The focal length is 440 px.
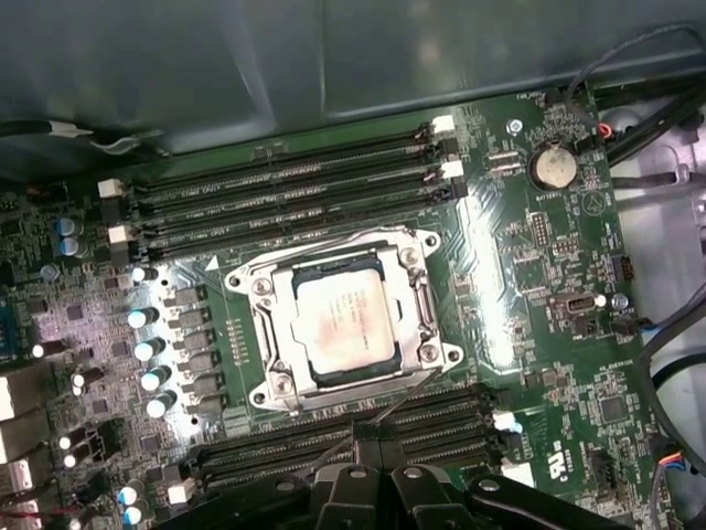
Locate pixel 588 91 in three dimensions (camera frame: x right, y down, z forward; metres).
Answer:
(0.118, -0.088, 0.214)

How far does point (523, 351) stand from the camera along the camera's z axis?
21.3 cm

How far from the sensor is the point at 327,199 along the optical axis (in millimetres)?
204

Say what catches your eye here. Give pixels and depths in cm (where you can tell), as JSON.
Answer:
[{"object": "cpu cover", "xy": [418, 320], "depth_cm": 20.3}, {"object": "thin wire locking lever", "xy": [403, 399]}]

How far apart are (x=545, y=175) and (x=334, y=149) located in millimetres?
101

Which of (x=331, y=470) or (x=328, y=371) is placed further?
(x=328, y=371)

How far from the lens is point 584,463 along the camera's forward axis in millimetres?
215

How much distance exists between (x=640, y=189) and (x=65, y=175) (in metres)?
0.289

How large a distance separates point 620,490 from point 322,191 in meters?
0.208

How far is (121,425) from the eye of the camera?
0.201 m

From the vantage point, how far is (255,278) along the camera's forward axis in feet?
0.655

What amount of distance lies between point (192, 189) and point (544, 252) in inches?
6.73

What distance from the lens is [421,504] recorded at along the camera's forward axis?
0.095m

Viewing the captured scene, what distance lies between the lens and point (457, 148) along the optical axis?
7.65 inches

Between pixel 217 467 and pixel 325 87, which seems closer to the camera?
pixel 325 87

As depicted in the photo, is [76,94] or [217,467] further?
[217,467]

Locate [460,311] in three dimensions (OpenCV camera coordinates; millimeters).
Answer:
(53, 20, 211)

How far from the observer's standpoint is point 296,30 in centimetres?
12.5
